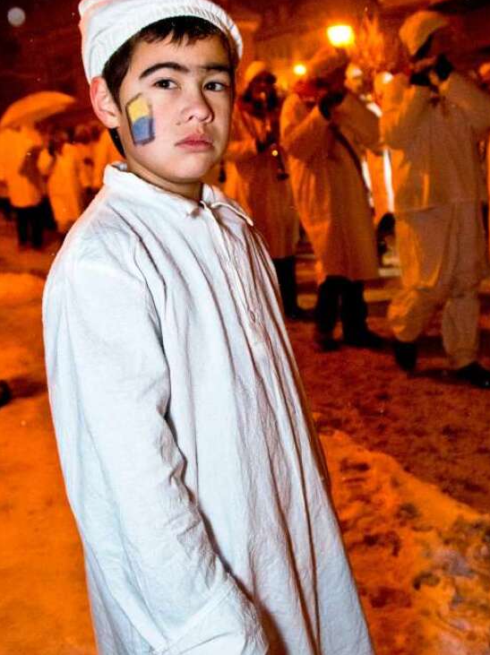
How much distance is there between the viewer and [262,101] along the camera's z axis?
757 centimetres

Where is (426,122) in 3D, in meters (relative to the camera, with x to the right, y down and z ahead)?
(1.21, -1.36, 5.07)

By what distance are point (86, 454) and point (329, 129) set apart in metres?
5.49

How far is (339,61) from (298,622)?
5.46 meters

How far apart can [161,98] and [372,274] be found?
5.19 metres

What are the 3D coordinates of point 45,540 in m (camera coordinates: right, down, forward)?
(-0.94, 1.00, 3.57)

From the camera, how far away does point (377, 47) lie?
81.0ft

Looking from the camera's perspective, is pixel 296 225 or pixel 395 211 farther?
pixel 296 225

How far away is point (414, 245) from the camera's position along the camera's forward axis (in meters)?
5.12

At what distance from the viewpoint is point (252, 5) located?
33256 mm

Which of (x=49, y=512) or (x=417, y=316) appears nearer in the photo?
(x=49, y=512)

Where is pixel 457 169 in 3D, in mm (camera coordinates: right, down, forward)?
(1400, -1038, 5010)

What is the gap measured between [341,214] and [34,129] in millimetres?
10653

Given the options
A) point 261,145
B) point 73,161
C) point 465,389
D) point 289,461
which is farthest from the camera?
point 73,161

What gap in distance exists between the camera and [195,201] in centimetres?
143

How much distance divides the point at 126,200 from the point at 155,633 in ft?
2.37

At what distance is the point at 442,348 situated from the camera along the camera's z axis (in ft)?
20.2

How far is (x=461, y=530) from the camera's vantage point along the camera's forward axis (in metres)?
3.17

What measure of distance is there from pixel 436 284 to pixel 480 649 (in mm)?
2967

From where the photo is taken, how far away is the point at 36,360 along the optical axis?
6886 mm

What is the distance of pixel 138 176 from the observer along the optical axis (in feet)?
4.58

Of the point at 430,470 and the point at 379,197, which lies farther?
the point at 379,197

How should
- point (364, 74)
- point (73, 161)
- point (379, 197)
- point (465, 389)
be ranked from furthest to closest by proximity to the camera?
point (364, 74) → point (73, 161) → point (379, 197) → point (465, 389)
